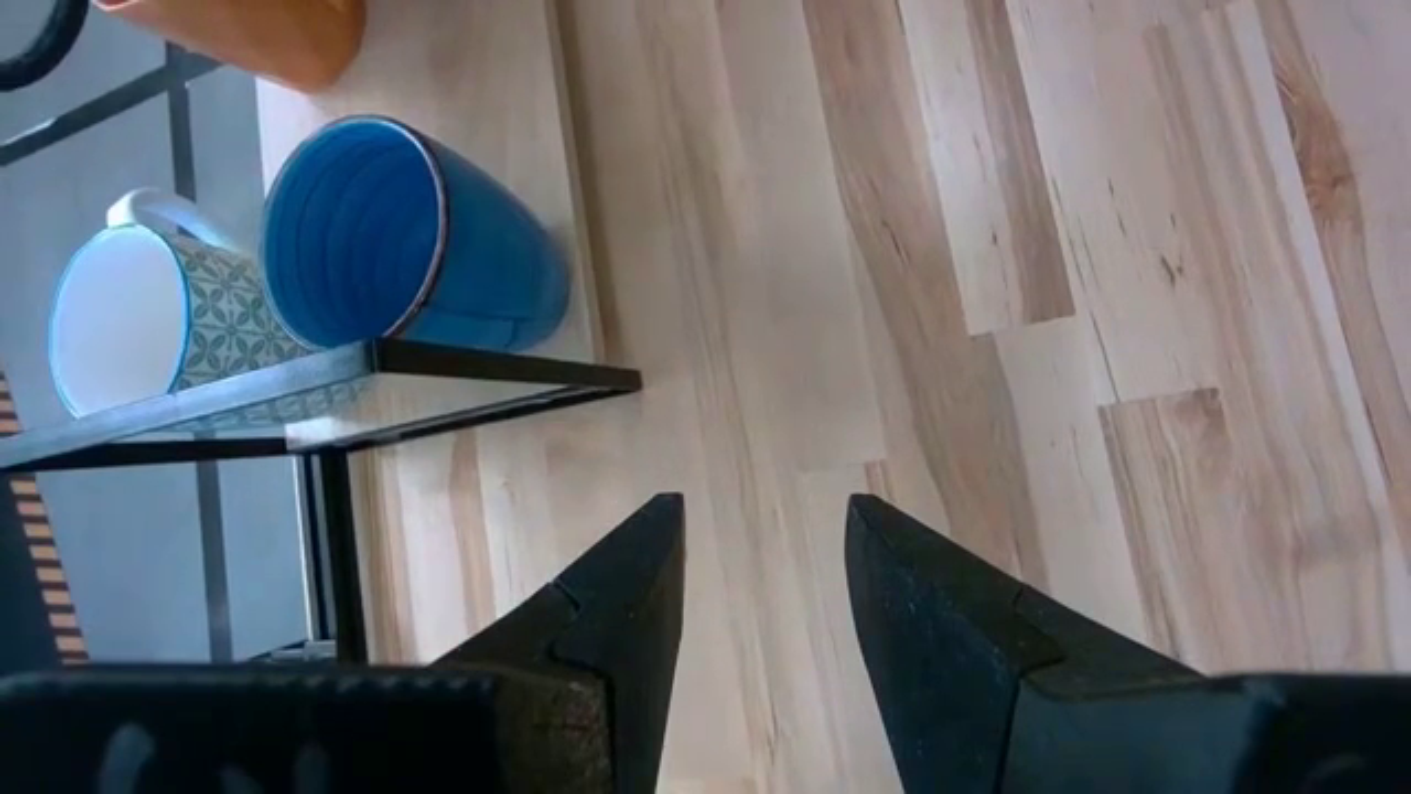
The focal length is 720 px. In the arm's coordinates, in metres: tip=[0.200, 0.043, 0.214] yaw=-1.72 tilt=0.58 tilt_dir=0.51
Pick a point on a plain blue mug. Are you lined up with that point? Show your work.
Plain blue mug: at (408, 254)
Spot straight below the gripper: (926, 494)
Offset right in the image ≈ -0.201 m
Offset up in the image ≈ 0.104 m
Image right, in the arm's axes = (cos(yaw), sin(yaw)) = (cos(-1.72), sin(-1.72)) = (-0.149, -0.989)
Image up, in the arm's axes = (-sin(yaw), cos(yaw)) = (0.989, -0.149)
Move = offset right × image right + offset up × image up = -0.201 × (-0.149, -0.989) + 0.104 × (0.989, -0.149) = (0.133, 0.183) m
Target = tip + move = (0.200, 0.043) + (0.133, 0.183) = (0.333, 0.226) m
Distance to move = √(0.133² + 0.183²) = 0.226 m
Lined up (within 0.02 m)? 0.226 ≥ 0.02, so no
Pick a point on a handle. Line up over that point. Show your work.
Handle: at (148, 206)
Spot straight below the gripper: (926, 494)
Offset right in the image ≈ -0.304 m
Offset up in the image ≈ 0.126 m
Image right, in the arm's axes = (cos(yaw), sin(yaw)) = (cos(-1.72), sin(-1.72)) = (-0.149, -0.989)
Image up, in the arm's axes = (-sin(yaw), cos(yaw)) = (0.989, -0.149)
Move = offset right × image right + offset up × image up = -0.304 × (-0.149, -0.989) + 0.126 × (0.989, -0.149) = (0.170, 0.282) m
Target = tip + move = (0.200, 0.043) + (0.170, 0.282) = (0.370, 0.325) m
Distance to move = √(0.170² + 0.282²) = 0.329 m
Lined up already (within 0.02 m)? 0.329 ≥ 0.02, so no
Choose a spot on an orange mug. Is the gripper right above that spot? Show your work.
Orange mug: at (292, 40)
Spot straight below the gripper: (926, 494)
Offset right in the image ≈ -0.290 m
Offset up in the image ≈ 0.229 m
Image right, in the arm's axes = (cos(yaw), sin(yaw)) = (cos(-1.72), sin(-1.72)) = (-0.149, -0.989)
Image up, in the arm's axes = (-sin(yaw), cos(yaw)) = (0.989, -0.149)
Move = offset right × image right + offset up × image up = -0.290 × (-0.149, -0.989) + 0.229 × (0.989, -0.149) = (0.270, 0.253) m
Target = tip + move = (0.200, 0.043) + (0.270, 0.253) = (0.470, 0.296) m
Distance to move = √(0.270² + 0.253²) = 0.370 m
Lined up (within 0.02 m)? 0.370 ≥ 0.02, so no
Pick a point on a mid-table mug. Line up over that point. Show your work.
Mid-table mug: at (164, 327)
Spot straight below the gripper: (926, 494)
Offset right in the image ≈ -0.273 m
Offset up in the image ≈ 0.069 m
Image right, in the arm's axes = (cos(yaw), sin(yaw)) = (cos(-1.72), sin(-1.72)) = (-0.149, -0.989)
Image up, in the arm's axes = (-sin(yaw), cos(yaw)) = (0.989, -0.149)
Move = offset right × image right + offset up × image up = -0.273 × (-0.149, -0.989) + 0.069 × (0.989, -0.149) = (0.109, 0.260) m
Target = tip + move = (0.200, 0.043) + (0.109, 0.260) = (0.309, 0.303) m
Distance to move = √(0.109² + 0.260²) = 0.282 m
Lined up already (within 0.02 m)? 0.282 ≥ 0.02, so no
